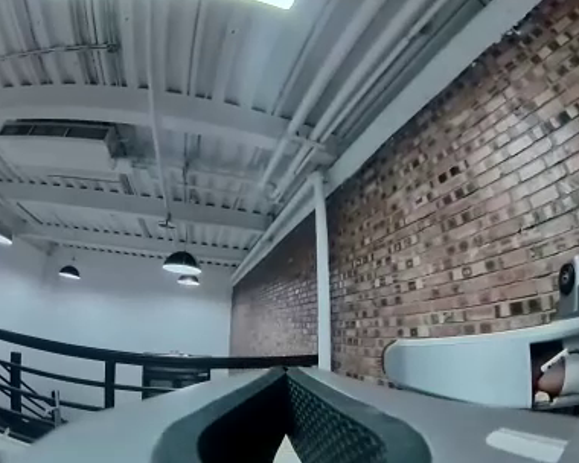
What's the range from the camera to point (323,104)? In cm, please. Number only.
194.0
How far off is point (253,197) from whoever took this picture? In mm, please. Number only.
3370
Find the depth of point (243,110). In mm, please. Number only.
1919
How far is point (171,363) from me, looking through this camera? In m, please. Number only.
1.276
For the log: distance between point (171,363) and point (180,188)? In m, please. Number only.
2.456
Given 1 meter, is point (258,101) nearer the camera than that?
Nope
